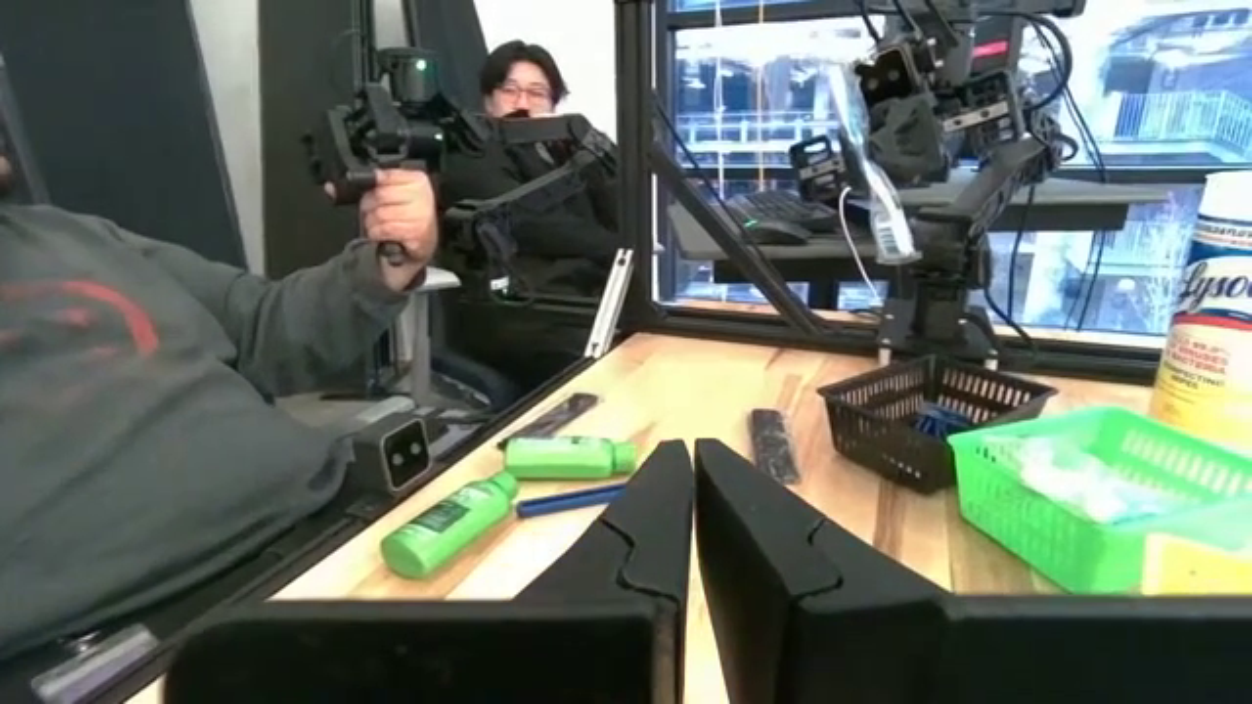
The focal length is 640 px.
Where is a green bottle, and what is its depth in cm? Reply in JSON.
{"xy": [427, 540], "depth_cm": 37.1}
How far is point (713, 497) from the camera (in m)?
0.09
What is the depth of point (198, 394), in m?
0.60
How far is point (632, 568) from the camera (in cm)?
6.3
